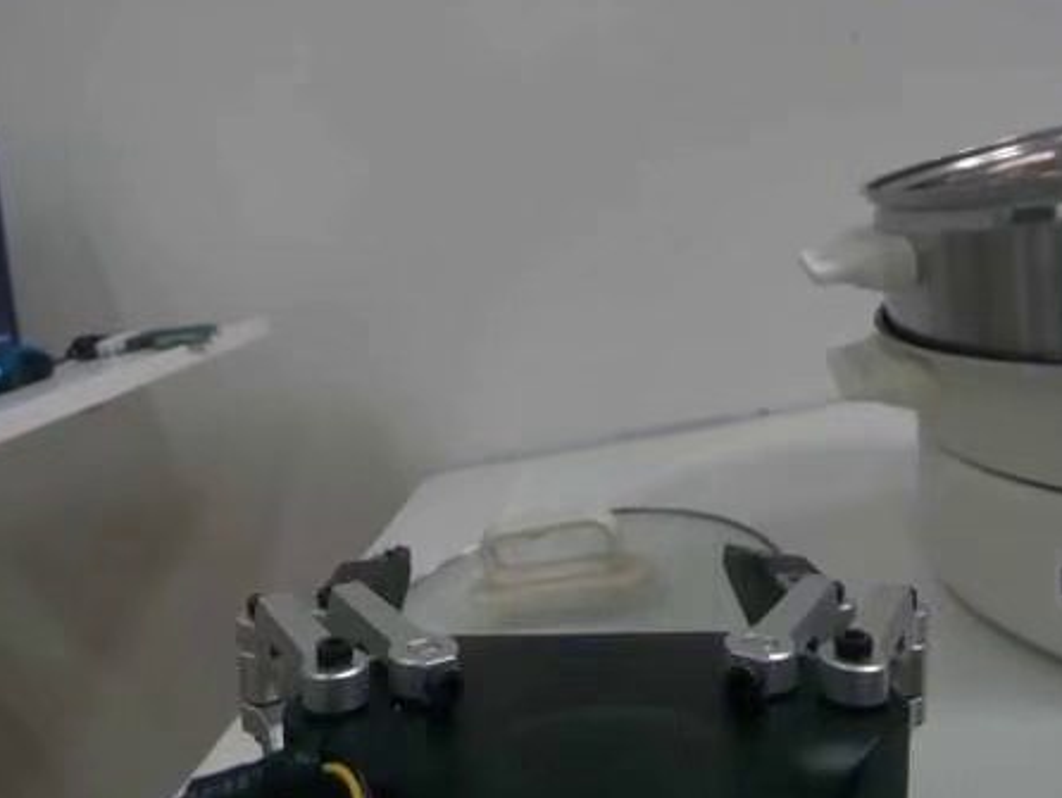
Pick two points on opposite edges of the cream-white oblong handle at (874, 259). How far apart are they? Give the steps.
Actual span ≈ 5.5 cm
Endpoints: (801, 259), (915, 259)
Span in the image = 915 - 801 = 114 px
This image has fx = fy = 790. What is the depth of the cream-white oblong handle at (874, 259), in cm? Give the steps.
Distance = focal length · actual span / span in the image = 790 · 5.5 / 114 = 38.1 cm
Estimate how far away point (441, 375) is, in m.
0.827
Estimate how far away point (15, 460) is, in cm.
93.9
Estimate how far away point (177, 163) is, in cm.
81.5
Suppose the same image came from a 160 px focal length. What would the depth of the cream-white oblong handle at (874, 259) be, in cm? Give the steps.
Distance = focal length · actual span / span in the image = 160 · 5.5 / 114 = 7.7 cm
